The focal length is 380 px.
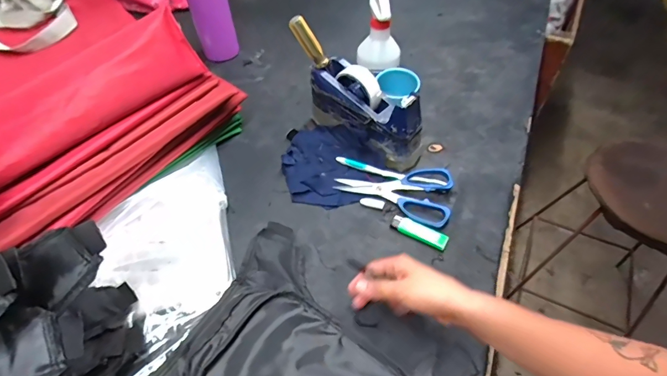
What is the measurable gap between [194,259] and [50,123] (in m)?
0.251

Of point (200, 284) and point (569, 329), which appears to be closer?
point (569, 329)

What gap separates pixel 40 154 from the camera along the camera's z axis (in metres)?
0.478

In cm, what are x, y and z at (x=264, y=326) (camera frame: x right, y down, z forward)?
(-7.8, 15.5, 42.7)

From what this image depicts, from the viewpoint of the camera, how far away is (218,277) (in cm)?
50.6

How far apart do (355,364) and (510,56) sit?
28.16 inches

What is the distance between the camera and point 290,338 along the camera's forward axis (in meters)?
0.423

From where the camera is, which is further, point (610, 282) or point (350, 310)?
point (610, 282)

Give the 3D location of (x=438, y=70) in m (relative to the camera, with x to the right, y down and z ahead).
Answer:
(0.218, -0.243, 0.787)

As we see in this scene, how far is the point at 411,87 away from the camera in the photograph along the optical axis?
651 millimetres

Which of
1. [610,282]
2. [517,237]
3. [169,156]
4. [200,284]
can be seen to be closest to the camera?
[200,284]

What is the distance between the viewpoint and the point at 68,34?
0.674 meters

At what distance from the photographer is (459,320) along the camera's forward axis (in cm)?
38.2

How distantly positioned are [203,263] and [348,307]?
20.6 cm

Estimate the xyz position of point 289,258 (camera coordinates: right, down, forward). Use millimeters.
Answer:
(-59, 94, 508)

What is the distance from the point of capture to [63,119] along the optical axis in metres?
0.490

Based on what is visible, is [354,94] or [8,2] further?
[8,2]

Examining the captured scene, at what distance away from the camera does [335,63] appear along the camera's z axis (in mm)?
644

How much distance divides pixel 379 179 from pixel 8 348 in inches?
18.62

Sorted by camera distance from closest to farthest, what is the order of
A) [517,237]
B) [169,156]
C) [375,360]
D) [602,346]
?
[602,346] → [375,360] → [169,156] → [517,237]

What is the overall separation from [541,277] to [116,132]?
4.496 feet

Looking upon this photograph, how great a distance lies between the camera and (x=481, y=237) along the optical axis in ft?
1.776

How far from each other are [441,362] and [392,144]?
313 millimetres
